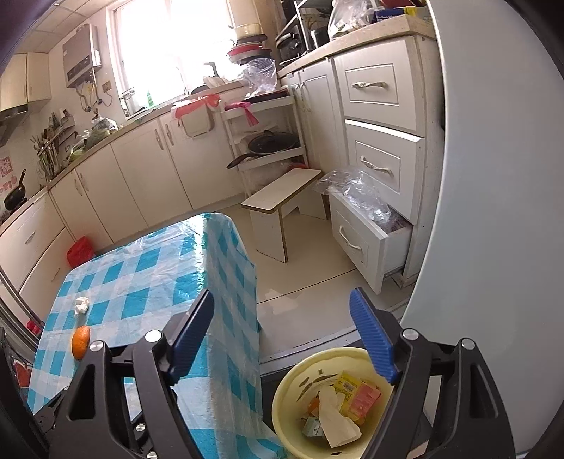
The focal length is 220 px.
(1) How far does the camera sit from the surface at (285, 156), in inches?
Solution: 41.8 in
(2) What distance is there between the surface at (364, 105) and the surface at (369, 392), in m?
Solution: 0.677 m
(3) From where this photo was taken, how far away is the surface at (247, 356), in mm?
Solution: 379 mm
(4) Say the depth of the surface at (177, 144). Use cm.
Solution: 109.3 cm
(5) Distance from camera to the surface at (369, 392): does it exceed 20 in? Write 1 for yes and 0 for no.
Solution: 0
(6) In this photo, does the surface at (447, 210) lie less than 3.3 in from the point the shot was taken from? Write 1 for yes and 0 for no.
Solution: 0
